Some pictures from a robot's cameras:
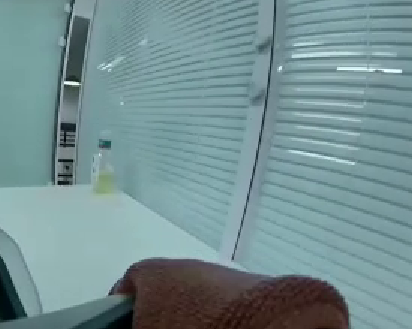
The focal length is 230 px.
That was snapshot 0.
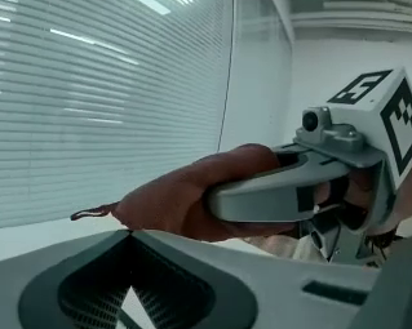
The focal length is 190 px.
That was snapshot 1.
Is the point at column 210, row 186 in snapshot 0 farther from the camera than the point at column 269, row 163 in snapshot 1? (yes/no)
Yes.

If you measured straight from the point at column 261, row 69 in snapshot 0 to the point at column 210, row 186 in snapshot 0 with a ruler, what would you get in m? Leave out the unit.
0.263

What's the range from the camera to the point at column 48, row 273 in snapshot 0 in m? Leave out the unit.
0.255

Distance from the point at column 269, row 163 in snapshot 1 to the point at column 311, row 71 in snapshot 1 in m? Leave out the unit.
3.336

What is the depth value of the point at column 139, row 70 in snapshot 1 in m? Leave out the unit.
0.544

